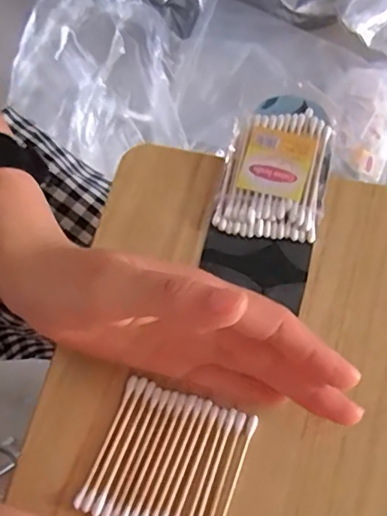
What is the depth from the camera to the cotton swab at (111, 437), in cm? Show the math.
Opposite edges: (139, 377), (78, 510)
Actual size across the view ~ 7.2 cm
Size in pixels = sqrt((139 - 78)**2 + (510 - 377)**2) = 146 px
Focal length ~ 560 px
Distance from the camera = focal length * actual size / size in pixels = 560 * 7.2 / 146 = 27.6 cm
